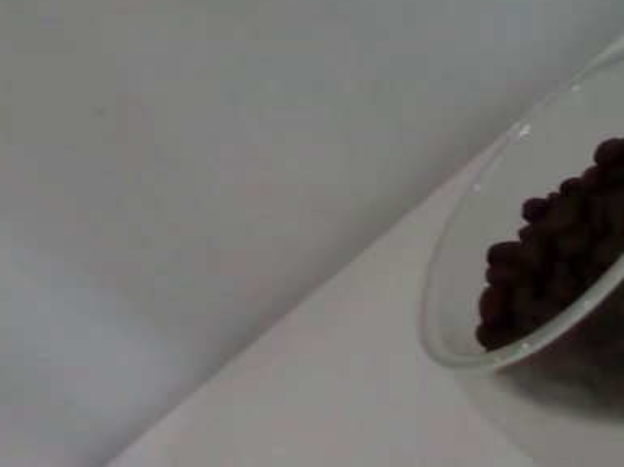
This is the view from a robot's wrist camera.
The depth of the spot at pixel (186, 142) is 53.3 cm.
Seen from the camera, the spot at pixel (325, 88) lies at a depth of 50.0 cm.
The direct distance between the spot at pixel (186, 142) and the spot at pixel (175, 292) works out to 11.8 cm.
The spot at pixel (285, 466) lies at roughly 46.6 cm from the camera.
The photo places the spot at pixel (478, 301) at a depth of 24.7 cm.
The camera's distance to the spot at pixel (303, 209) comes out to 55.6 cm.
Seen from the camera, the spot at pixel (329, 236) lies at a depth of 56.7 cm.
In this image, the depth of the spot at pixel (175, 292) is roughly 61.2 cm.
